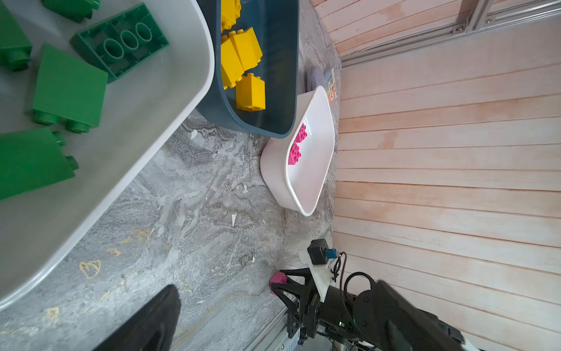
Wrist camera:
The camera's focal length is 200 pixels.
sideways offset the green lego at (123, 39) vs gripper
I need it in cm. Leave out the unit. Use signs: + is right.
-12.3
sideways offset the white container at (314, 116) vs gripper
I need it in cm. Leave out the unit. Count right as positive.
+10.6
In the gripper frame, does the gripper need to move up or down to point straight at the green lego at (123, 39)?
up
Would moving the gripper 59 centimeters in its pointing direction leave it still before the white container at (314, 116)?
no
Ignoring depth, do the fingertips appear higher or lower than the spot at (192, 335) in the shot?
higher
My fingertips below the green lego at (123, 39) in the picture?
yes
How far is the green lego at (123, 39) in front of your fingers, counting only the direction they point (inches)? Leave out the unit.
5.3
